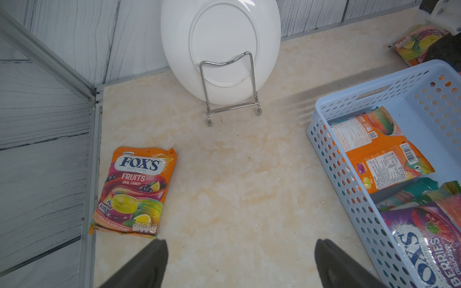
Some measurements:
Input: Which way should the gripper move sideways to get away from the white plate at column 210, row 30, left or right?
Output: right
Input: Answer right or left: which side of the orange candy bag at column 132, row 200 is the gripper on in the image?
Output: right
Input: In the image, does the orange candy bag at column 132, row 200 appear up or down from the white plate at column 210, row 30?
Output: down
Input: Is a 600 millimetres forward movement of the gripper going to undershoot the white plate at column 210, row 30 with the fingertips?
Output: No
